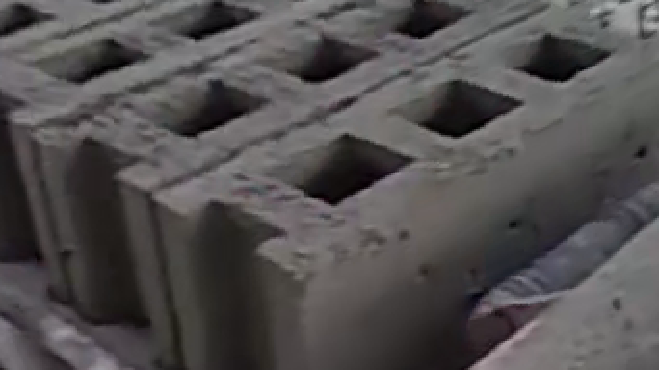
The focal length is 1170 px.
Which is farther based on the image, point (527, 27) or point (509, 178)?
point (527, 27)

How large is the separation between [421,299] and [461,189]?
7.2cm

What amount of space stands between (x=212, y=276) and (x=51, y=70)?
28.6 cm

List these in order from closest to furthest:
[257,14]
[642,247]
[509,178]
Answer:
[642,247] → [509,178] → [257,14]

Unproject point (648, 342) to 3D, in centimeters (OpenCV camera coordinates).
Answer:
(18.5, 9.1, 66.8)

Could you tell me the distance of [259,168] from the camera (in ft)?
2.37

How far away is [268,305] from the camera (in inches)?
25.74

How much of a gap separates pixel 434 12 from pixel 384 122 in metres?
0.21

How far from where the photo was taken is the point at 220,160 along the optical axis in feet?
2.39

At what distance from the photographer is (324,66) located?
88.7 centimetres

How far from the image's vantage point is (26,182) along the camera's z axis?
829mm

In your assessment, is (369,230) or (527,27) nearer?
(369,230)

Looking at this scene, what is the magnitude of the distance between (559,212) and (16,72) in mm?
417

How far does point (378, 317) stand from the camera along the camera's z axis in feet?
2.29

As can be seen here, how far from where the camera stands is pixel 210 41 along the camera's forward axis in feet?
2.99

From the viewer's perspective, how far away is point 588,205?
0.86 metres

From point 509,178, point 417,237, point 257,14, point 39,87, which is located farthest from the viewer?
point 257,14

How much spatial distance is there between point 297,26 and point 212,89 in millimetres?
144

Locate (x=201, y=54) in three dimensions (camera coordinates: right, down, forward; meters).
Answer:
(-0.095, -0.097, 0.888)

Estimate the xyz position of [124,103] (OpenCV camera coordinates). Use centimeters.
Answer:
(-14.0, -5.6, 81.6)

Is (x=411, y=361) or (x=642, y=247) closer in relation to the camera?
(x=642, y=247)

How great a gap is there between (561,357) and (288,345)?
0.521 ft

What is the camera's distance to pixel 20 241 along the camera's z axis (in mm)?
920
